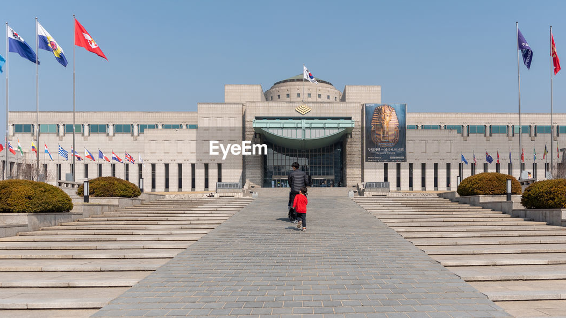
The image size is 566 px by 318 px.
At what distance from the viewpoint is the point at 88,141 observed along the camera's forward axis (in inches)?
2604

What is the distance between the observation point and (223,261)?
10.7m

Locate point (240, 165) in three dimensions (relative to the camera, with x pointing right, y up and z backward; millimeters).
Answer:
(-5723, -821, -60443)

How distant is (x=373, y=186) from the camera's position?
48297 mm

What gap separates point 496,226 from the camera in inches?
632

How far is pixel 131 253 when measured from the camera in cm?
1199

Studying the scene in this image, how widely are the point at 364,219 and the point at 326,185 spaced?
45660 millimetres

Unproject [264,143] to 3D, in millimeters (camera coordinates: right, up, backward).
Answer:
(-2546, 2247, -62627)

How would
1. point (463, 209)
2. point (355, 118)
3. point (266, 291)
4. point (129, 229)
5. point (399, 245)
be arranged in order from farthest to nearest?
point (355, 118)
point (463, 209)
point (129, 229)
point (399, 245)
point (266, 291)

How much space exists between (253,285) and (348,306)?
2.10 meters

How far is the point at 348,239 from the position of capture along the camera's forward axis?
13597 millimetres

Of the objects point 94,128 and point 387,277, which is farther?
point 94,128

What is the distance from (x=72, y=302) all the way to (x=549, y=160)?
72.0 metres

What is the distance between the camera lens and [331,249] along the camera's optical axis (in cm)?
1201

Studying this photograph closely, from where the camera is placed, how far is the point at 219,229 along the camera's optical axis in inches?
626

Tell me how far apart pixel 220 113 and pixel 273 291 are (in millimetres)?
54912

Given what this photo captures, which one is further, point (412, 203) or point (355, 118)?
point (355, 118)

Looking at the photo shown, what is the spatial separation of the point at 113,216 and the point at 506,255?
15.6 metres

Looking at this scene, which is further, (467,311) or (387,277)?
(387,277)

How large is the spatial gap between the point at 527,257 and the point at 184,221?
40.1 feet

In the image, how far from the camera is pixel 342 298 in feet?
24.7

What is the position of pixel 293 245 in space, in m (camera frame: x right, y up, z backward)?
(0.31, -2.45, -12.68)

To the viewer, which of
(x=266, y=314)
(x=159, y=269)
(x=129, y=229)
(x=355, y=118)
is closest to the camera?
(x=266, y=314)
